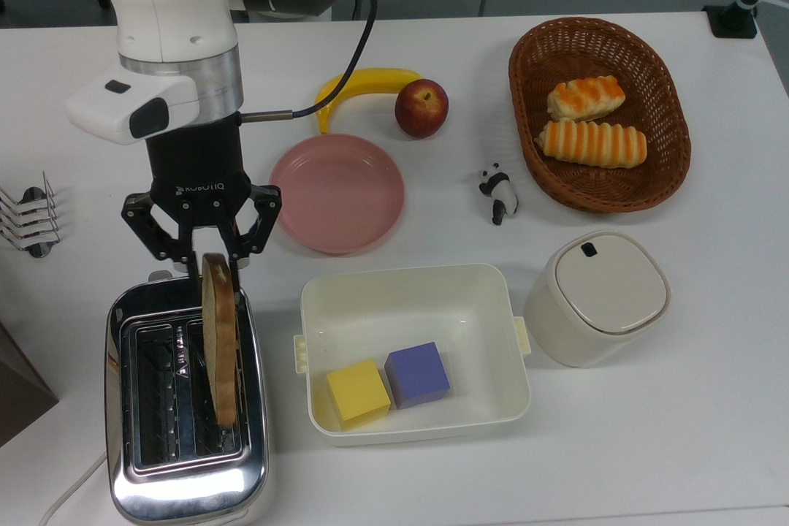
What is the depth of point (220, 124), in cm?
50.8
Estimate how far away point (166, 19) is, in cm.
43.6
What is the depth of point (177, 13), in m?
0.435
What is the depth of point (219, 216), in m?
0.553
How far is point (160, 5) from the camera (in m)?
0.429
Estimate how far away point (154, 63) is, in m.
0.451
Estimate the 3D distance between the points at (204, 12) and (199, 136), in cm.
9.1
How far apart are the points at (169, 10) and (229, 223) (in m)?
0.185
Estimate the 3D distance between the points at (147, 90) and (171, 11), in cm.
5.4
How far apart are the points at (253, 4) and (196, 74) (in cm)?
10.4
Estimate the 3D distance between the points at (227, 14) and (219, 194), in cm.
14.7
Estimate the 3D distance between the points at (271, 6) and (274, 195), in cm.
15.3
